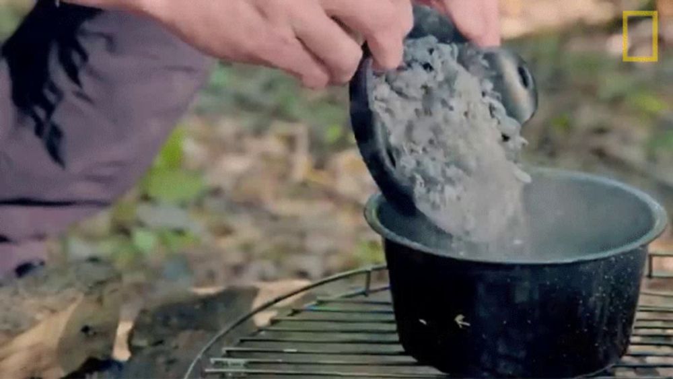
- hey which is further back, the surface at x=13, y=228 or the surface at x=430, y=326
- The surface at x=13, y=228.
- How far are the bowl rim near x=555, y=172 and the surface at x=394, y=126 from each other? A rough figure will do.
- 0.12 meters.
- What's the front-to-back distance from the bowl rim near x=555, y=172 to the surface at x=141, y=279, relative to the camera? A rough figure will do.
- 0.38 meters.
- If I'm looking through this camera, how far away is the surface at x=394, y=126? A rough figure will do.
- 0.98 meters.
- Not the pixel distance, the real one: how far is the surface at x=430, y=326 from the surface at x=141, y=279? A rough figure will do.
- 0.50 meters.
